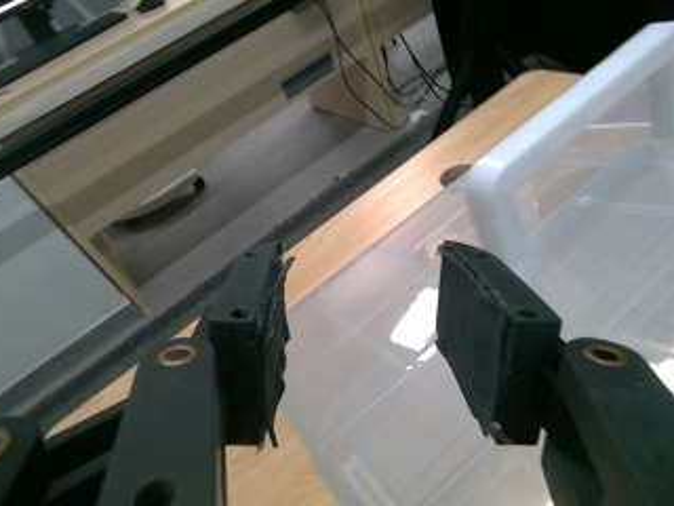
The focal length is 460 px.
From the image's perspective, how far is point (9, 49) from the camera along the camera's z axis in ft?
5.123

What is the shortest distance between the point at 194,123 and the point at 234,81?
0.583ft

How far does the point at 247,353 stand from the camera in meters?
0.075

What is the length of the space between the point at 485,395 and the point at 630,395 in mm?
26

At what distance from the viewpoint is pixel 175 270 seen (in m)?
1.596

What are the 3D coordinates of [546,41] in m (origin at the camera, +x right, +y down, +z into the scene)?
(0.582, -0.589, 1.293)

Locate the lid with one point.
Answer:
(605, 306)

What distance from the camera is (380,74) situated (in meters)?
1.660

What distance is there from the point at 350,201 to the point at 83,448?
1528mm

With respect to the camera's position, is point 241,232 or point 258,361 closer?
point 258,361

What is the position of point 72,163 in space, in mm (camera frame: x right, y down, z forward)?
(-719, -244, 1203)

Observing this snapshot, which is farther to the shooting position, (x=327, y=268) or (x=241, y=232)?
(x=241, y=232)

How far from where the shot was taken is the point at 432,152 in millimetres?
610

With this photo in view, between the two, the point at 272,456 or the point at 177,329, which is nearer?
the point at 272,456

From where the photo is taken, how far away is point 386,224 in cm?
53.8

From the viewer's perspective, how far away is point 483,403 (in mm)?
85

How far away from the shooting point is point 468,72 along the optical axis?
4.765 feet

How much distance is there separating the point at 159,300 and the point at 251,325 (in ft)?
5.124
